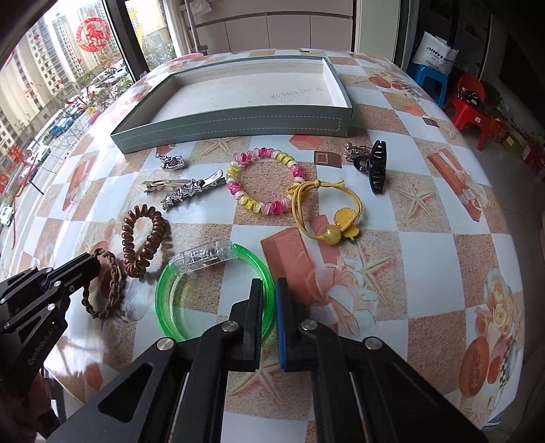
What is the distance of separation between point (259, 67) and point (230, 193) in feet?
0.93

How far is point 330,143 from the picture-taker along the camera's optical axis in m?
0.19

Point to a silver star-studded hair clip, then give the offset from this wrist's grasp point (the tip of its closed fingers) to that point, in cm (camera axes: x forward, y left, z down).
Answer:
(181, 195), offset (3.5, 7.4, -6.8)

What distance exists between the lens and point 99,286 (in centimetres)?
13.9

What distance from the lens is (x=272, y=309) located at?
0.391 ft

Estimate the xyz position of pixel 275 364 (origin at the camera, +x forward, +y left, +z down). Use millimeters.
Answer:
(107, -5, 78)

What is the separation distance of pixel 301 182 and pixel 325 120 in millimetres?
77

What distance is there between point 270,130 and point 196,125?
0.08m

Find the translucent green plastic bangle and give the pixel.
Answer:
(215, 293)

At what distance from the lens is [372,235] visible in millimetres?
139

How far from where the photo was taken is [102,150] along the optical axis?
0.792ft

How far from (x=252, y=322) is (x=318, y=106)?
18.3cm

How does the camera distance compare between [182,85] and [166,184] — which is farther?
[182,85]

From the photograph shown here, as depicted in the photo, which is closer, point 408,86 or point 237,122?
point 237,122

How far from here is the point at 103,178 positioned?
0.21 metres

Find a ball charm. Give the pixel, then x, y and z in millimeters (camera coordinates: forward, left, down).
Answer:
[332,234], at (133, -43, 1)

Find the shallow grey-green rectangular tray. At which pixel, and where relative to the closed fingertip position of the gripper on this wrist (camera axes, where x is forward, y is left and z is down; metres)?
(238, 125), offset (0.065, 0.030, -0.147)

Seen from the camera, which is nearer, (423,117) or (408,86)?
(423,117)

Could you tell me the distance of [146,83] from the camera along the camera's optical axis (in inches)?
14.51

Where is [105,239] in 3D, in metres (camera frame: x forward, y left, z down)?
(0.162, 0.161, 0.006)

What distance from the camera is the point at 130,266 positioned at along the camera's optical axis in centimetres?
13.3

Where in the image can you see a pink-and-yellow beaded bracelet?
(262, 180)
